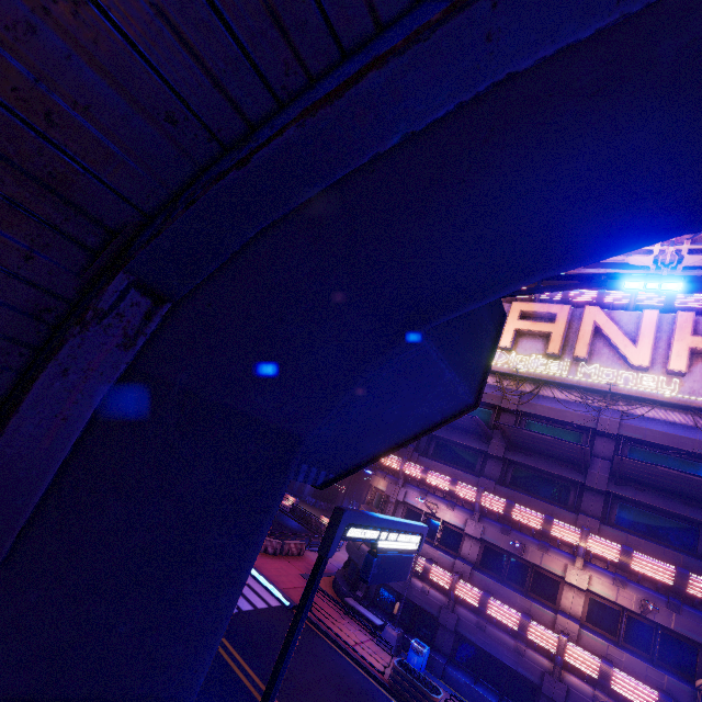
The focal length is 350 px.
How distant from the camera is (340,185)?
272 cm

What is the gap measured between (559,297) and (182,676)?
2525 cm

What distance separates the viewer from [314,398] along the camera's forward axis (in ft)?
13.8

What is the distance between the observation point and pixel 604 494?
58.8 ft

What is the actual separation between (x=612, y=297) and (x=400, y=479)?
17072mm

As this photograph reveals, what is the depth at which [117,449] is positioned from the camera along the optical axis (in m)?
2.83

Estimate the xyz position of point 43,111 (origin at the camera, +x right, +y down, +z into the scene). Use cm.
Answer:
(-159, -124, 182)

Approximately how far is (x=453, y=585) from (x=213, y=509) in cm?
1962

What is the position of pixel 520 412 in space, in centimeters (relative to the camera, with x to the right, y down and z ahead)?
(1041, 381, 2156)

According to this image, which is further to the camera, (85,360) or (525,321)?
(525,321)

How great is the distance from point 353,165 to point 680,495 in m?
22.0

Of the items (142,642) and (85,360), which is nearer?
(85,360)

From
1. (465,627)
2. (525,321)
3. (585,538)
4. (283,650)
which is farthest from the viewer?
(525,321)

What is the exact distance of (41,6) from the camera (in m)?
1.57

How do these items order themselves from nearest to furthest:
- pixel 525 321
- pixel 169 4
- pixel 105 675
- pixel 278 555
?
pixel 169 4
pixel 105 675
pixel 525 321
pixel 278 555

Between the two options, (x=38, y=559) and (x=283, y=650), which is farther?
(x=283, y=650)

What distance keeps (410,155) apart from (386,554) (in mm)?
9770

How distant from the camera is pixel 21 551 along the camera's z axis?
245 cm

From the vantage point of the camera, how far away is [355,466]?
9.51 meters

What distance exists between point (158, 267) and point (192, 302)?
1.70 feet

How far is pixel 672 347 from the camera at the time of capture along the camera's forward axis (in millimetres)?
17547

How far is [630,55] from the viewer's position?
2.16m

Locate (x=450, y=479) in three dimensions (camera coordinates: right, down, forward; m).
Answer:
(5.95, 7.72, 21.03)
